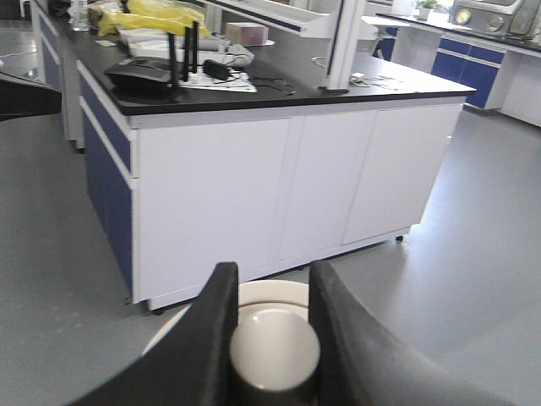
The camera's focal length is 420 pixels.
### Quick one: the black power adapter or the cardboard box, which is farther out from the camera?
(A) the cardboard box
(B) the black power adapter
A

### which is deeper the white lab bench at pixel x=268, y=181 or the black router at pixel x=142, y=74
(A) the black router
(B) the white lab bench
B

